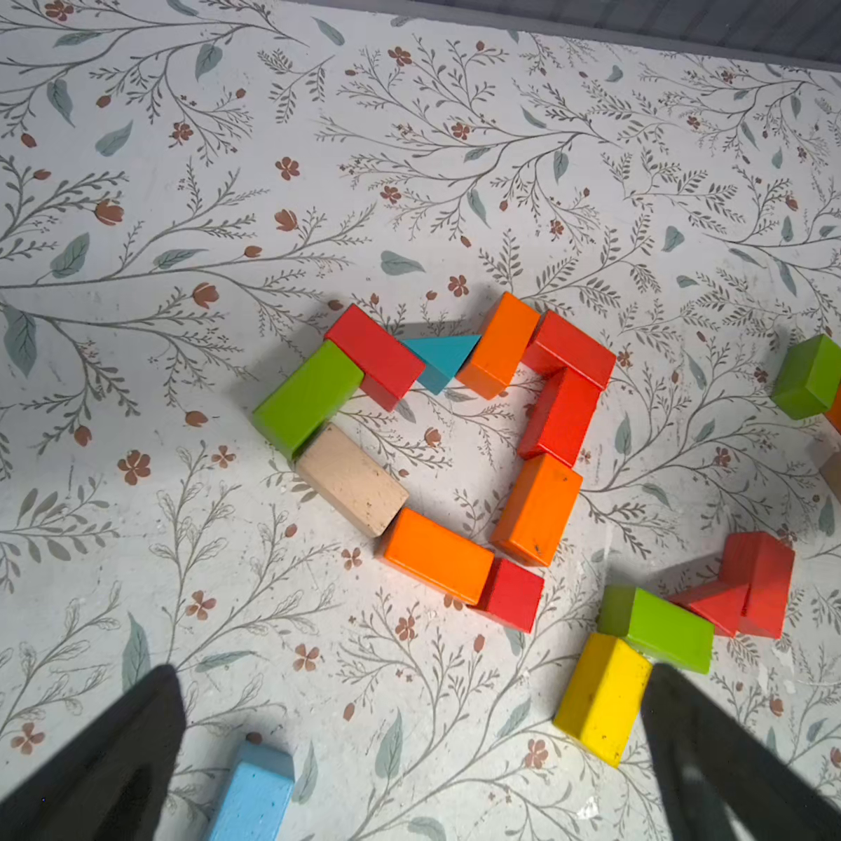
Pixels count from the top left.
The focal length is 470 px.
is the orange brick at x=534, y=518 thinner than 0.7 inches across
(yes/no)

No

